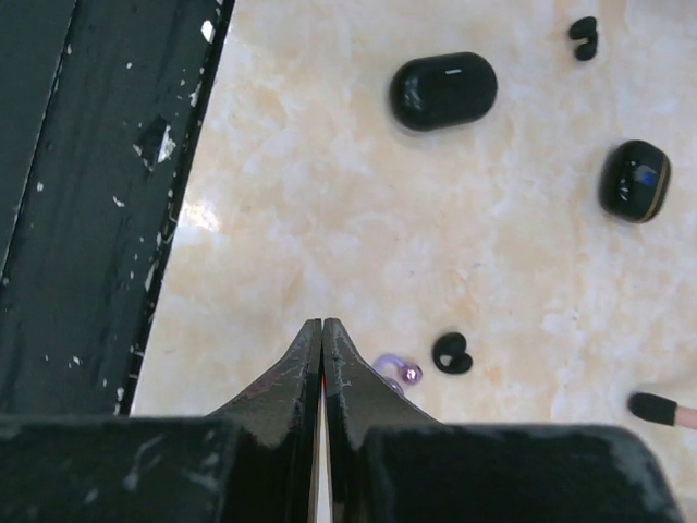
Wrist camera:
Taking pixel <491, 81> as the closer one, how much farther is pixel <686, 303>?
About 9.5 centimetres.
Taking pixel <330, 229> as the closer one, how much farther is pixel <600, 50>?
About 6.6 centimetres.
what depth is pixel <243, 242> at
About 24.4 centimetres.
